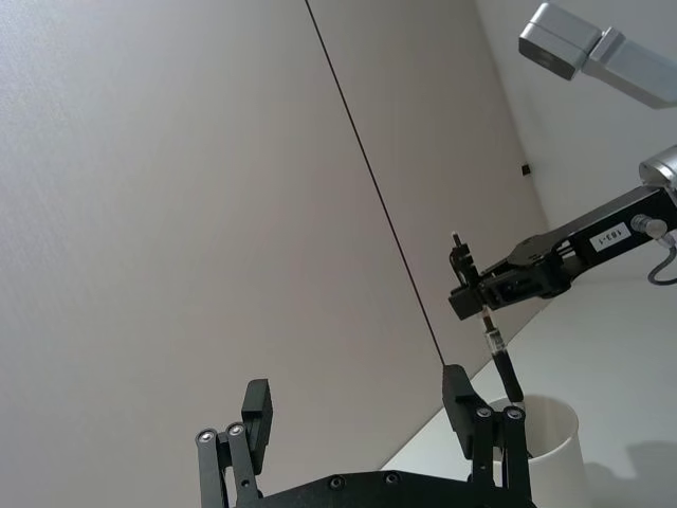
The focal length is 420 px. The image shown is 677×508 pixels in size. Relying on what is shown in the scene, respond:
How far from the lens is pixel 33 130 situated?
35.5cm

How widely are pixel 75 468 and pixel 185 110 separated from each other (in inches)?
13.53

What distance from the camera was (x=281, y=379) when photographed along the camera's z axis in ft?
1.500

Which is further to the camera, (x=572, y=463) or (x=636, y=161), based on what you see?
(x=636, y=161)

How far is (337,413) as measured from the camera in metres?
0.493

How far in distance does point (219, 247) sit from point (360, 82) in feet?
1.041

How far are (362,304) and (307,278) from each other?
87mm

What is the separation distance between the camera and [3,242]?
33.4 cm

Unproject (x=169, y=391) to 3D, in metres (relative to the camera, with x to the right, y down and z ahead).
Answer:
(-0.160, 0.135, 0.390)

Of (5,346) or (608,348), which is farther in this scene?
(608,348)

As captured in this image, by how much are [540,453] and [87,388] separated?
15.43 inches

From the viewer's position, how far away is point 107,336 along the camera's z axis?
36.6cm

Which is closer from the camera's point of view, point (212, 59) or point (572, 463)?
point (572, 463)

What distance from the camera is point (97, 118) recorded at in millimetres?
385

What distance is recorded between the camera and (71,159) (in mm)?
369

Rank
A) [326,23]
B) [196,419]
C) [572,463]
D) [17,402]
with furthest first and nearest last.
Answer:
[326,23] → [196,419] → [17,402] → [572,463]

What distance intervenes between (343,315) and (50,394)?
302 millimetres

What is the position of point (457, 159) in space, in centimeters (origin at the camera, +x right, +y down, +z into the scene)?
(19.6, -14.8, 69.4)

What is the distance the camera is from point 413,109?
0.645 m

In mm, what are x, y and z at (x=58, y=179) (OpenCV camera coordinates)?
(-247, -60, 362)

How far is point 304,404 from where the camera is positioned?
1.536 feet

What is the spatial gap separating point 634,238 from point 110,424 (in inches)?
16.73

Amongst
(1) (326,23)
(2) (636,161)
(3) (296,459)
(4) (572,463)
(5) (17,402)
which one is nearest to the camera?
(4) (572,463)
